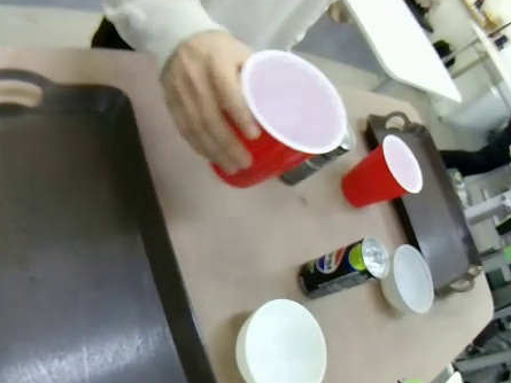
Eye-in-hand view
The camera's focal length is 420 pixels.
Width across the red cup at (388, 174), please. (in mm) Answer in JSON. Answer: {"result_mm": 79}
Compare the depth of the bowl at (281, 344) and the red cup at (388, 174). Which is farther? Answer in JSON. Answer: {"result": "red cup"}
